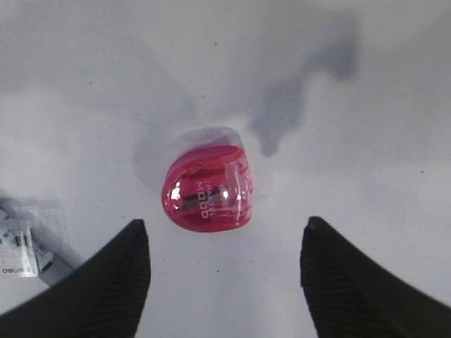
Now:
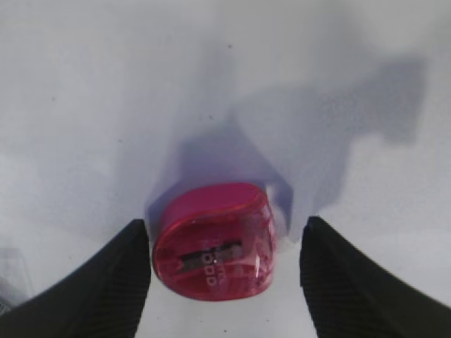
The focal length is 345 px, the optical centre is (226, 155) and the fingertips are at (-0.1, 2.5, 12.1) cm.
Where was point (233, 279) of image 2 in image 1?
[222, 214]
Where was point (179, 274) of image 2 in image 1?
[181, 212]
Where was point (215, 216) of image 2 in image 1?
[206, 164]
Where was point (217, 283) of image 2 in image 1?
[209, 216]
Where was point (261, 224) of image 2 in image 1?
[240, 171]
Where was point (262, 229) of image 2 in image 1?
[242, 174]
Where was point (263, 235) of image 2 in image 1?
[243, 179]
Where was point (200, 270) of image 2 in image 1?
[196, 207]
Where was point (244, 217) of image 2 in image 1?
[228, 165]
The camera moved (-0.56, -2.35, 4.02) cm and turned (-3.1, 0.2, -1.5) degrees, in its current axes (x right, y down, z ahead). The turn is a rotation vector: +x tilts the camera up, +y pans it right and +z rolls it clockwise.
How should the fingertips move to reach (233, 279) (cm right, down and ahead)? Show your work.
Same point in image 1: (222, 214)
Lens distortion: small
With the camera's turn undone = (222, 214) rotated by (3.1, -0.2, 1.5) degrees = (220, 195)
Disparity in y = 195 - 279 = -84 px
Pixels from centre = 195 - 155 = 40 px
Depth = (focal length * move down - pixels from centre * move ahead) / disparity = (345 * (-2.35) - 40 * 4.02) / (-84) = (-810.75 - 160.8) / (-84) = -971.55 / (-84) = 11.6 cm
Right of the camera = (x - centre x) * depth / focal length = (233 - 226) * 11.6 / 345 = 0.2 cm
Down from the camera = (y - centre y) * depth / focal length = (279 - 155) * 11.6 / 345 = 4.2 cm
From the fingertips = (right, down, depth) - fingertips = (0.2, 4.2, 11.6) - (-0.1, 2.5, 12.1) = (0.3, 1.7, -0.5) cm
Between the fingers? maybe
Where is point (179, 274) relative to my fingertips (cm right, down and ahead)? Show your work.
Same point in image 1: (181, 212)
Lens distortion: small
With the camera's turn undone = (181, 212) rotated by (3.1, -0.2, 1.5) degrees = (179, 192)
Disparity in y = 192 - 274 = -82 px
Pixels from centre = 192 - 155 = 37 px
Depth = (focal length * move down - pixels from centre * move ahead) / disparity = (345 * (-2.35) - 37 * 4.02) / (-82) = (-810.75 - 148.74) / (-82) = -959.49 / (-82) = 11.7 cm
Right of the camera = (x - centre x) * depth / focal length = (179 - 226) * 11.7 / 345 = -1.6 cm
Down from the camera = (y - centre y) * depth / focal length = (274 - 155) * 11.7 / 345 = 4.0 cm
From the fingertips = (right, down, depth) - fingertips = (-1.6, 4.0, 11.7) - (-0.1, 2.5, 12.1) = (-1.5, 1.5, -0.4) cm
Between the fingers? maybe
